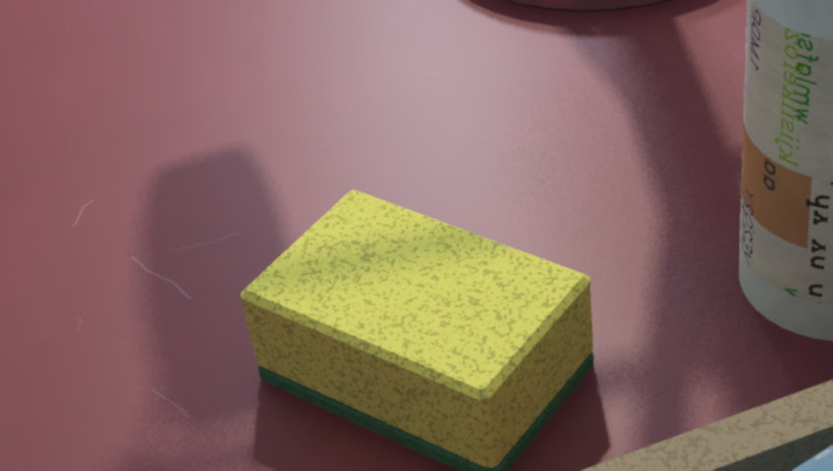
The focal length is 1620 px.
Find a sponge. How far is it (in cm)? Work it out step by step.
Location: (422, 332)
Edges: (275, 260), (569, 394)
Apparent span = √((569 - 275)² + (394 - 260)²) = 323 px
True span ≈ 9.7 cm
Depth = focal length × true span / apparent span = 1620 × 9.7 / 323 = 48.7 cm
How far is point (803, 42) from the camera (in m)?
0.433
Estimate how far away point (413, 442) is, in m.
0.475
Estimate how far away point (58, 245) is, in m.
0.570
